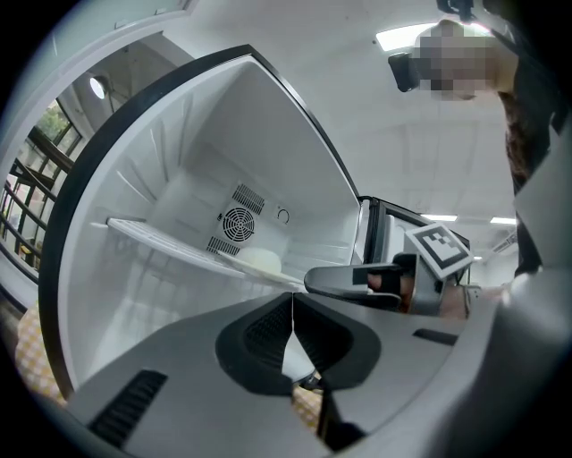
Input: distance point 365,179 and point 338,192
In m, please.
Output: 3.411 m
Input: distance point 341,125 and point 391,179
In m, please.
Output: 1.723 m
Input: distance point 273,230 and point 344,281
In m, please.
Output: 0.286 m
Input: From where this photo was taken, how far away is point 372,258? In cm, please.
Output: 25.3 cm
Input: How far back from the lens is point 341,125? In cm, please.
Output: 208.2 cm
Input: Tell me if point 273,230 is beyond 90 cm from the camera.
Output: no
